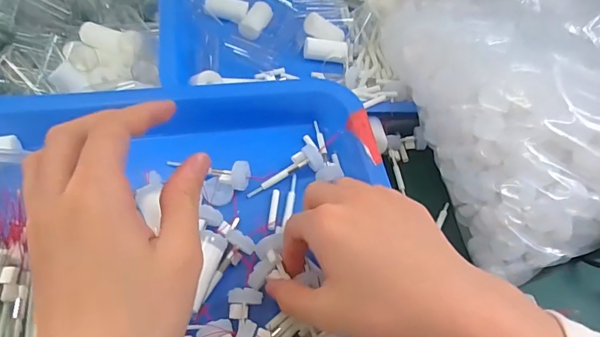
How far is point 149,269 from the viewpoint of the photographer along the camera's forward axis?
0.531ft

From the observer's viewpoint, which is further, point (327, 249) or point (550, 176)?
point (550, 176)

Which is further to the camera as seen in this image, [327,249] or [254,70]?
[254,70]

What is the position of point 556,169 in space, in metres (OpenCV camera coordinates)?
(0.171, 0.001, 0.280)

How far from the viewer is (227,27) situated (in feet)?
1.322

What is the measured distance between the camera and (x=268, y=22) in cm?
43.0

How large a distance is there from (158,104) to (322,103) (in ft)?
0.521

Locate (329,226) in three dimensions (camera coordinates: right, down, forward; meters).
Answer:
(0.015, 0.029, 0.206)

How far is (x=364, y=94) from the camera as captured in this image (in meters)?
0.371

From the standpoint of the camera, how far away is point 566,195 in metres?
0.273

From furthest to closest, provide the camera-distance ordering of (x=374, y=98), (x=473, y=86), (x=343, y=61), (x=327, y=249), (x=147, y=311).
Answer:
(x=343, y=61), (x=374, y=98), (x=473, y=86), (x=327, y=249), (x=147, y=311)

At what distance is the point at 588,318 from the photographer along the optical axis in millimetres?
295

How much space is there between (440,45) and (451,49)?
0.048 feet

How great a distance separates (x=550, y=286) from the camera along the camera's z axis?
12.40 inches

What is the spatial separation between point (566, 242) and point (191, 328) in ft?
0.814

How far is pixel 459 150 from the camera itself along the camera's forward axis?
31.5 cm

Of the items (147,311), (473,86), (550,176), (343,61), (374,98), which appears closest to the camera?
(147,311)

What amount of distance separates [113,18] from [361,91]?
259 millimetres

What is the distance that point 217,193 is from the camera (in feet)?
0.989

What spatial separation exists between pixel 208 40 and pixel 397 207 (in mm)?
250

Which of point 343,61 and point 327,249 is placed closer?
point 327,249

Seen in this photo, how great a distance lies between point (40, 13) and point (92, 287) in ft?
1.277

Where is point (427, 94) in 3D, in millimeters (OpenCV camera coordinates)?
(103, -59, 343)
